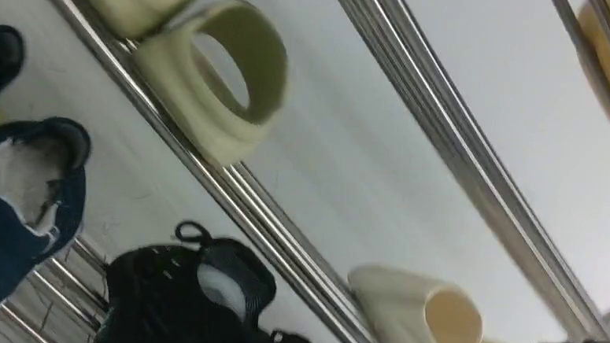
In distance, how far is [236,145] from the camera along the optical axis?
390 millimetres

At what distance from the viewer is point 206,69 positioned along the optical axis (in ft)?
1.274

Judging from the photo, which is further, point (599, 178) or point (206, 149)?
point (599, 178)

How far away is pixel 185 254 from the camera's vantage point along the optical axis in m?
0.478

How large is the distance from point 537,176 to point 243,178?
0.528 metres

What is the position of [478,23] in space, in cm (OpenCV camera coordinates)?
(18.2, -15.6, 76.7)

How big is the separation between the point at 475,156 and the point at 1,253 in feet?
0.975

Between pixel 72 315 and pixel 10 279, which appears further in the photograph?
pixel 72 315

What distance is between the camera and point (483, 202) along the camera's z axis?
0.493 m

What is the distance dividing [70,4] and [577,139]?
2.135ft

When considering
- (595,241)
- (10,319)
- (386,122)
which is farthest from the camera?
(595,241)

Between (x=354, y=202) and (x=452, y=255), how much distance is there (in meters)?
0.146

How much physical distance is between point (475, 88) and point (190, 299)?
0.465 meters

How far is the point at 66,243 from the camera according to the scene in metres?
0.390

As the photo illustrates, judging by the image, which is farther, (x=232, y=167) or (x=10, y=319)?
(x=10, y=319)

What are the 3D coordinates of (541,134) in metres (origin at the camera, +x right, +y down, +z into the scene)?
(0.270, -0.042, 0.824)

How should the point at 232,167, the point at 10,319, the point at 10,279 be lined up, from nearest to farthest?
1. the point at 10,279
2. the point at 232,167
3. the point at 10,319

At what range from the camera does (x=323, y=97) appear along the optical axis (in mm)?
757

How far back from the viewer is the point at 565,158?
84.1 centimetres

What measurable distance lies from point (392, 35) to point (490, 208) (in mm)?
150

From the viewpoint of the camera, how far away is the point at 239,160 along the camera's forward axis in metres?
0.400

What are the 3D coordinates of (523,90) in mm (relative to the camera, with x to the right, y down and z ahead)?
(243, -90, 803)

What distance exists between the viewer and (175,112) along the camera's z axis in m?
0.375
